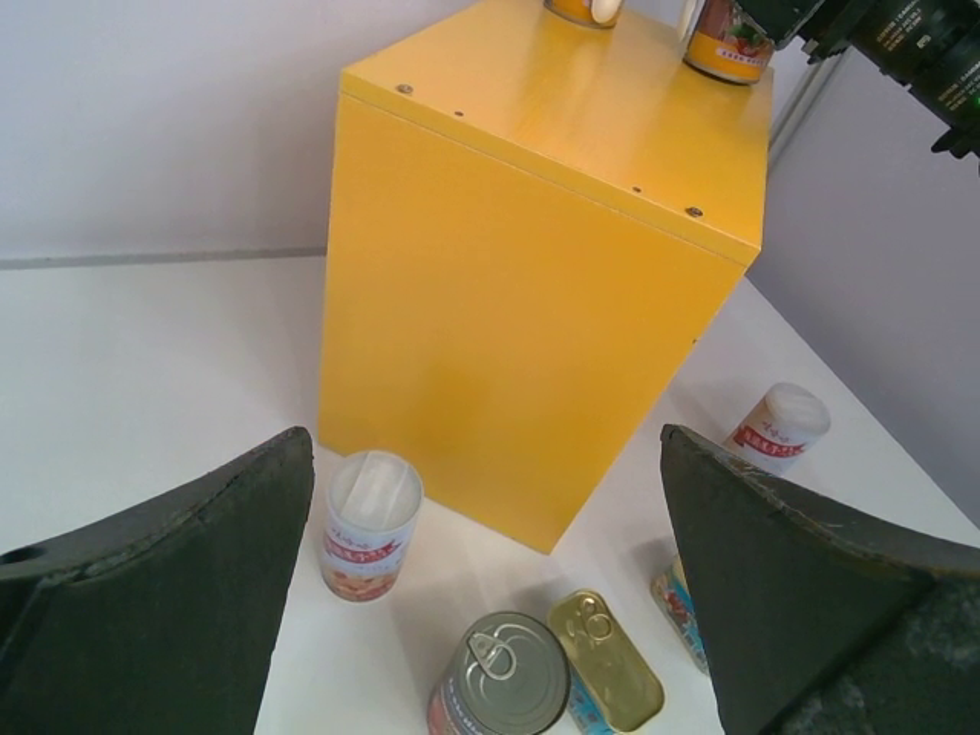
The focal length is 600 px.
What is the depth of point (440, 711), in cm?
39.1
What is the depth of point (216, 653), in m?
0.098
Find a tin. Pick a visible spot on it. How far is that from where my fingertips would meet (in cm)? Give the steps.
Where the fingertips would meet: at (485, 443), depth ~ 14.9 cm
Tin: at (501, 685), depth ~ 36.0 cm
Ahead = object depth - fingertip depth = 36.0 - 14.9 = 21.1 cm
Right of the fingertips ~ 0.6 cm
Down from the fingertips ~ 17.4 cm
Total distance = sqrt(ahead**2 + right**2 + down**2) = sqrt(21.1**2 + 0.6**2 + 17.4**2) = 27.4 cm
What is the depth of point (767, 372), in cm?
81.0
